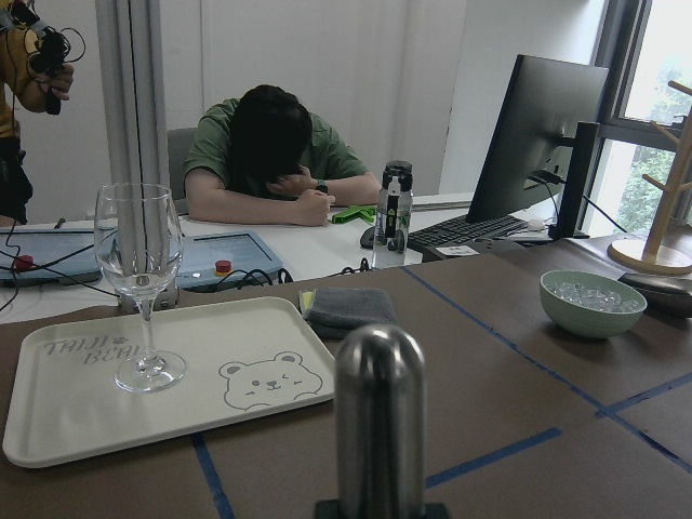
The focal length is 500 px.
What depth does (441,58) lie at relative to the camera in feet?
7.52

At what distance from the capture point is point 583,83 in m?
1.12

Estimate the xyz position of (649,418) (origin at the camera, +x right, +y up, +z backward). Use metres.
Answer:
(0.314, -0.162, -0.519)

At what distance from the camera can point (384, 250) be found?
103.0 cm

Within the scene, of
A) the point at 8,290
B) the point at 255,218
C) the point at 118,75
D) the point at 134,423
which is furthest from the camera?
the point at 255,218

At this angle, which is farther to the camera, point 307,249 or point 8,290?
point 307,249

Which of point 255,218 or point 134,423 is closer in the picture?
point 134,423

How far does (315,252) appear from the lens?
115.1cm

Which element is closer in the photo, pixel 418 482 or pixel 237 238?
pixel 418 482

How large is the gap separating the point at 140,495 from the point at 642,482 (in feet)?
1.38

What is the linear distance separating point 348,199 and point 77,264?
0.76 meters

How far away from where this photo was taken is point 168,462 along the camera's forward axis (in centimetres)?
41.5

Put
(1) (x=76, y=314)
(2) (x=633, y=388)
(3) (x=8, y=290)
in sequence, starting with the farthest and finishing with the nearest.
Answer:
(3) (x=8, y=290), (1) (x=76, y=314), (2) (x=633, y=388)

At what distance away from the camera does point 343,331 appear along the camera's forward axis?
0.62 metres

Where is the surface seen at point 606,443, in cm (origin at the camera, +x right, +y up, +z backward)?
(24.8, -17.3, -47.9)

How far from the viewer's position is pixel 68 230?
1084 mm

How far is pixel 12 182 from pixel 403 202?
107.5 centimetres

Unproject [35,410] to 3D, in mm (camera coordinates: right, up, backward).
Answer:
(-284, -135, -457)

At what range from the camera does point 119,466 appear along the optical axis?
408 millimetres

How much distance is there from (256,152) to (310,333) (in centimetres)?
81.5

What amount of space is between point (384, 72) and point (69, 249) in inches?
78.00

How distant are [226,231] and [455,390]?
827mm

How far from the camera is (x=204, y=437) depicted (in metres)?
0.45
